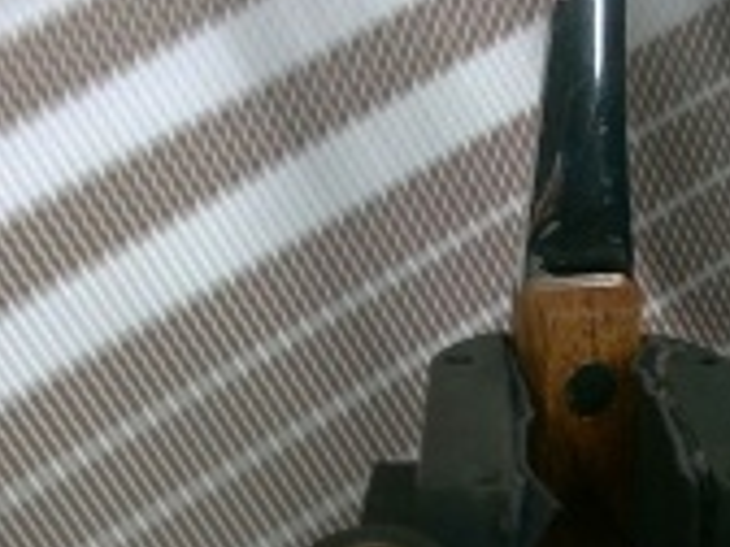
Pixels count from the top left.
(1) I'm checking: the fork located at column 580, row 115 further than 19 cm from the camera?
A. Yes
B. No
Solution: B. No
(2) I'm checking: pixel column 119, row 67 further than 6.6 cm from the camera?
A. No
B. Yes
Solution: B. Yes
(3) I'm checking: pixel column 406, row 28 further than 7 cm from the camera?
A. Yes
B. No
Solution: A. Yes
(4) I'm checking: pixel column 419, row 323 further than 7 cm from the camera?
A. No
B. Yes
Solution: B. Yes
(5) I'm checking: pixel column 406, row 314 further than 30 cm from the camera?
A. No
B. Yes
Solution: A. No
